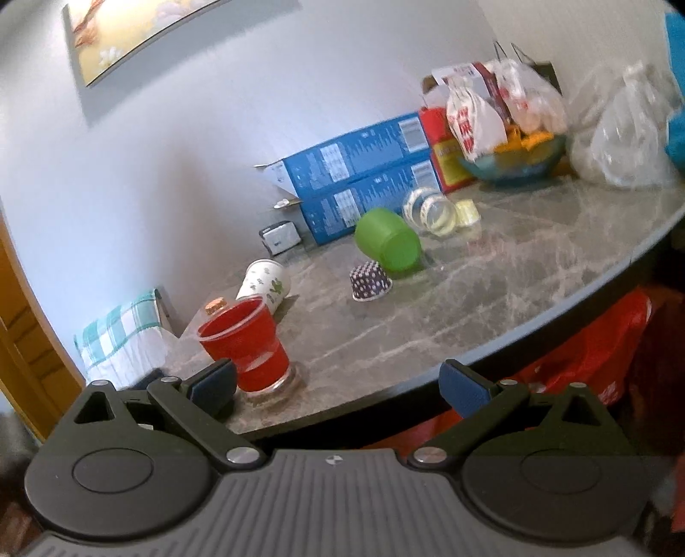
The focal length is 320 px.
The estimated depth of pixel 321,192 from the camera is 65 centimeters.
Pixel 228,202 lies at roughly 88 centimeters from the camera.
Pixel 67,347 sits 96 centimeters from the camera.
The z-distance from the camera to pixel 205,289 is 95 centimeters.
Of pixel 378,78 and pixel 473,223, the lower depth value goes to pixel 473,223.
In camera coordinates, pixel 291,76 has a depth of 78 centimeters.
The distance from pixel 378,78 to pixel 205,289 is 84 centimeters.
